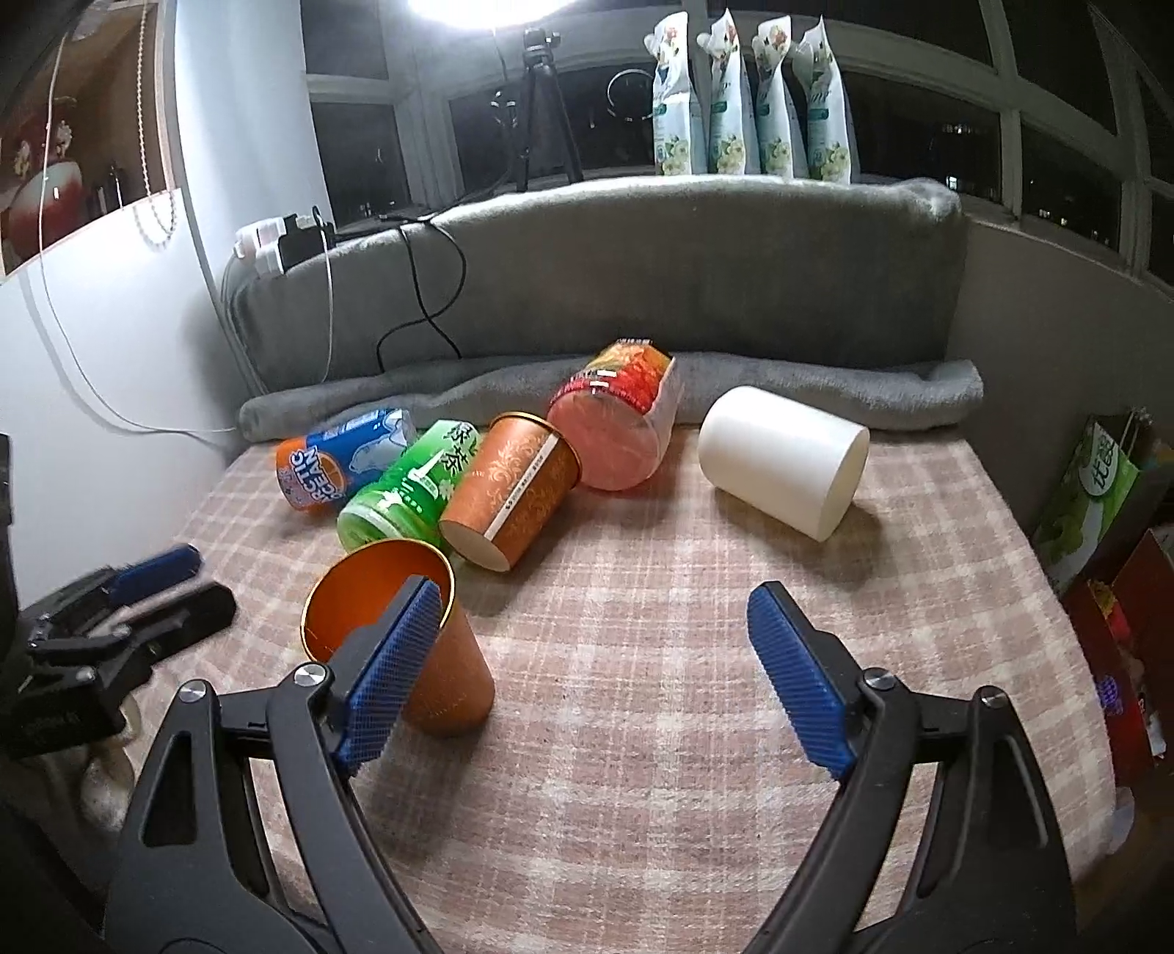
Question: Figure out the length of the orange cup located at (523, 468). A rough figure will do.
Answer: Roughly 10cm.

Question: Let me know whether the orange cup located at (523, 468) exceeds 10cm in width. Answer yes or no.
Answer: No

Question: How far is the white cup located at (789, 459) away from the orange cup located at (523, 468)? A rough figure will do.
Answer: Just about 15cm.

